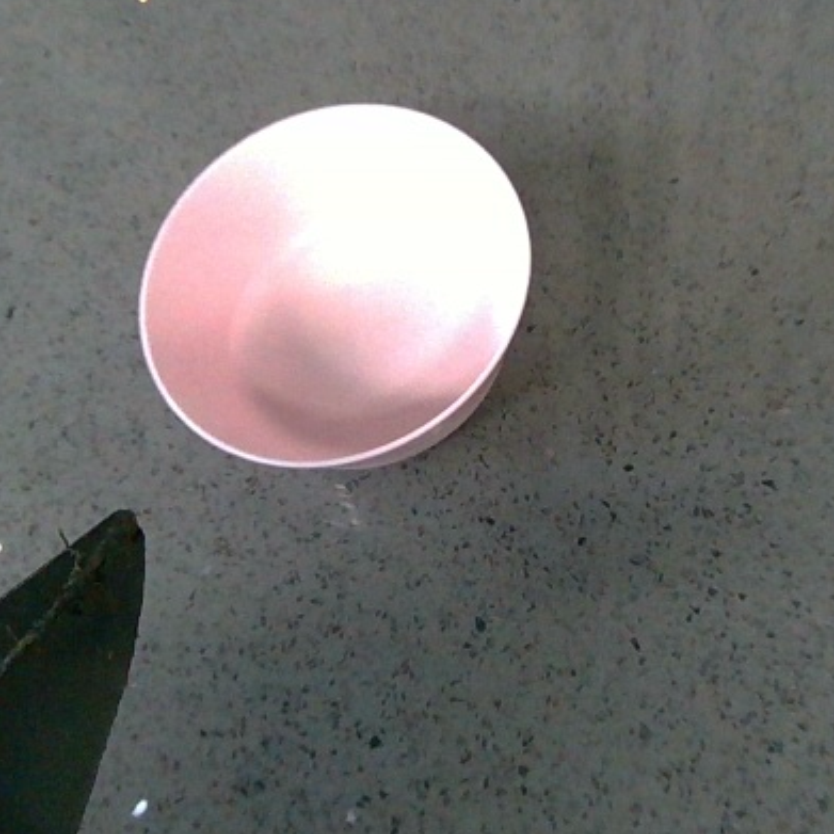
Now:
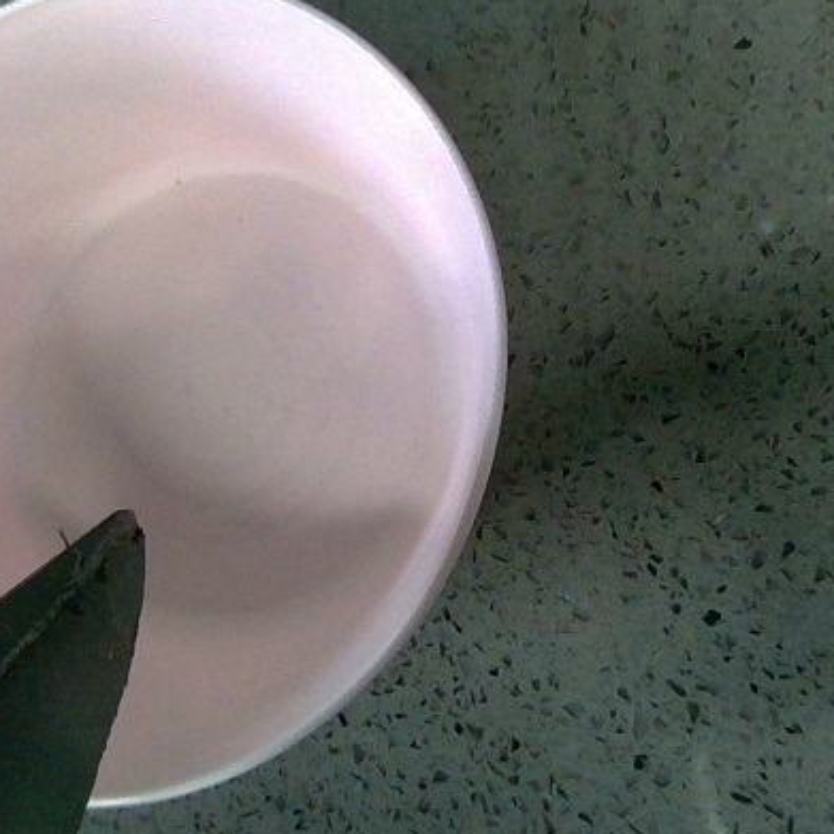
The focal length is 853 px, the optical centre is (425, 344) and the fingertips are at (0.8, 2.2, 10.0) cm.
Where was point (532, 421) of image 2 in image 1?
[539, 360]
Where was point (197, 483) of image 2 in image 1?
[341, 378]
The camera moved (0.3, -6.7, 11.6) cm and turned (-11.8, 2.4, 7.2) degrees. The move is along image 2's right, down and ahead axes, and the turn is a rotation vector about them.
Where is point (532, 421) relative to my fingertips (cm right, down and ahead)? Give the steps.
In image 1: (539, 360)
Lens distortion: small
Without the rotation = (539, 360) rotated by (11.8, -2.4, -7.2) degrees = (495, 171)
Shift in y = 171 - 421 = -250 px
Pixels from centre = 171 - 344 = -173 px
Depth = (focal length * move down - pixels from centre * move ahead) / shift = (853 * (-6.7) - (-173) * 11.6) / (-250) = (-5715.1 - (-2006.8)) / (-250) = -3708.3 / (-250) = 14.8 cm
Right of the camera = (x - centre x) * depth / focal length = (532 - 425) * 14.8 / 853 = 1.9 cm
Down from the camera = (y - centre y) * depth / focal length = (421 - 344) * 14.8 / 853 = 1.3 cm
Offset = (right, down, depth) - fingertips = (1.9, 1.3, 14.8) - (0.8, 2.2, 10.0) = (1.1, -0.9, 4.8) cm
Between the fingers? no
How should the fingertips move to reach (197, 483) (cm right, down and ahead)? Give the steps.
In image 1: (341, 378)
Lens distortion: small
Without the rotation = (341, 378) rotated by (11.8, -2.4, -7.2) degrees = (297, 214)
Shift in y = 214 - 483 = -269 px
Pixels from centre = 214 - 344 = -130 px
Depth = (focal length * move down - pixels from centre * move ahead) / shift = (853 * (-6.7) - (-130) * 11.6) / (-269) = (-5715.1 - (-1508)) / (-269) = -4207.1 / (-269) = 15.6 cm
Right of the camera = (x - centre x) * depth / focal length = (197 - 425) * 15.6 / 853 = -4.2 cm
Down from the camera = (y - centre y) * depth / focal length = (483 - 344) * 15.6 / 853 = 2.5 cm
Offset = (right, down, depth) - fingertips = (-4.2, 2.5, 15.6) - (0.8, 2.2, 10.0) = (-5.0, 0.3, 5.6) cm
Between the fingers? no
